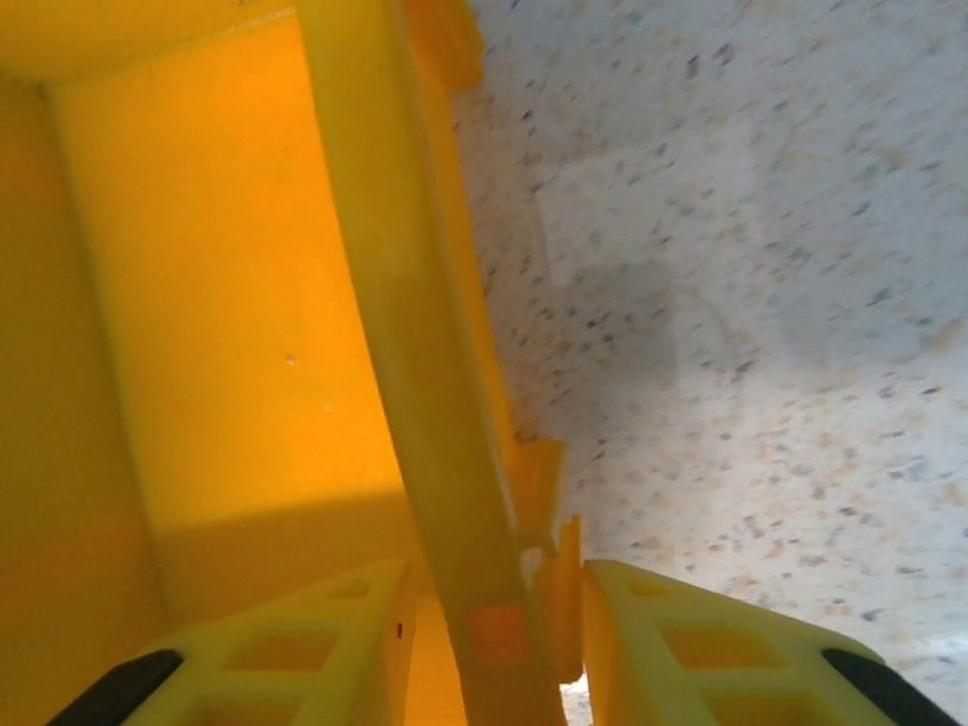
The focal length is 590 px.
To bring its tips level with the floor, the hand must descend 48 mm.
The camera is 136 mm above the floor.
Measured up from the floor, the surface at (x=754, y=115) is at 0 mm.
